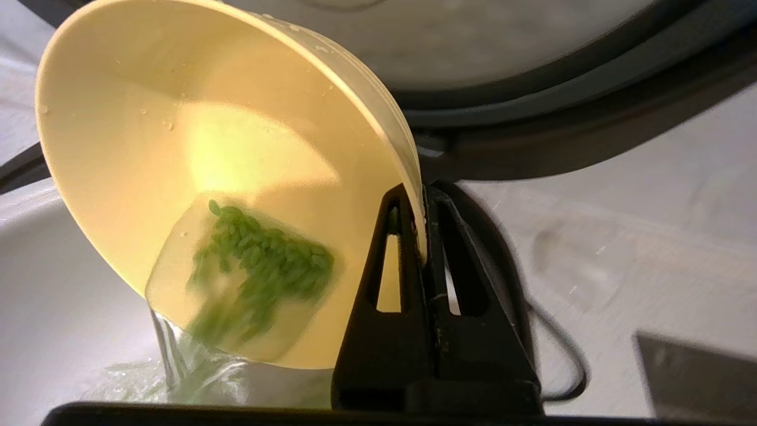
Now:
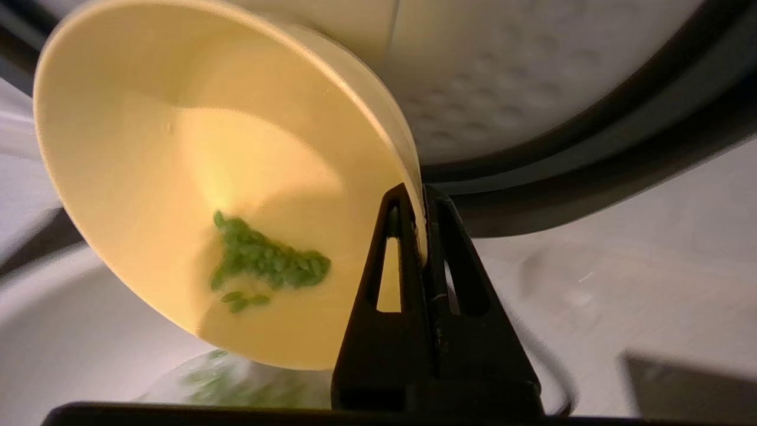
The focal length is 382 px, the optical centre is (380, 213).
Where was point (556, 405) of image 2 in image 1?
[568, 382]
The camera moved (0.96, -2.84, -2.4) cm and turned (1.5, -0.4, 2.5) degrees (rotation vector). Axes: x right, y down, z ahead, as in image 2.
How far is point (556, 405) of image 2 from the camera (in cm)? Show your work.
Same point in image 1: (568, 382)
Lens distortion: small
Without the rotation = (568, 382) rotated by (-1.5, 0.4, -2.5) degrees = (581, 386)
Parallax in x = 581 - 556 = 25 px
Pixels from centre = 581 - 380 = 201 px
Depth = (focal length * move right - pixels from centre * move ahead) / parallax = (382 * 0.96 - 201 * (-2.4)) / 25 = (366.72 - (-482.4)) / 25 = 849.12 / 25 = 34.0 cm
